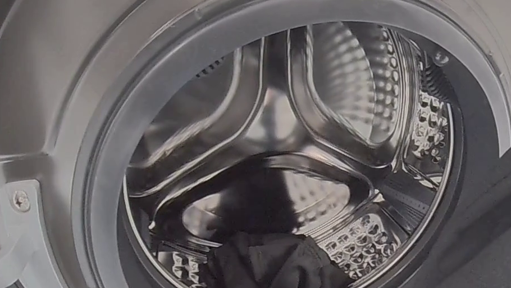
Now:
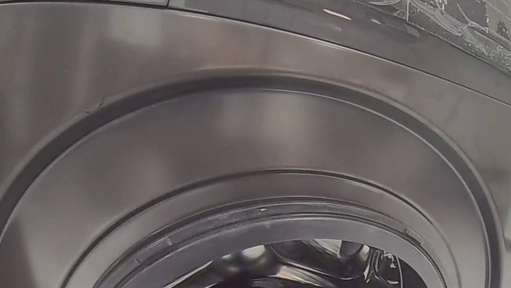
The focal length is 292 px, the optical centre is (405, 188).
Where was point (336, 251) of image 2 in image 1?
[366, 137]
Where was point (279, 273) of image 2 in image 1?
[306, 152]
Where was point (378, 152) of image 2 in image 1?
out of view
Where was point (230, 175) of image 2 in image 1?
out of view
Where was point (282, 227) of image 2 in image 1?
[377, 1]
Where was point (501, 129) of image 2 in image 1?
out of view
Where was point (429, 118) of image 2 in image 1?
out of view
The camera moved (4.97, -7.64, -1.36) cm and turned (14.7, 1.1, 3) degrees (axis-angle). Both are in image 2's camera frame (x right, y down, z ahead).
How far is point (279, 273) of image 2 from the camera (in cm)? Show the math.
In image 1: (306, 152)
Lens distortion: too large to triangulate
Depth: about 47.4 cm
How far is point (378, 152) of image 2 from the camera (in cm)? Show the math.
In image 1: out of view, so can't triangulate
Depth: about 18.5 cm
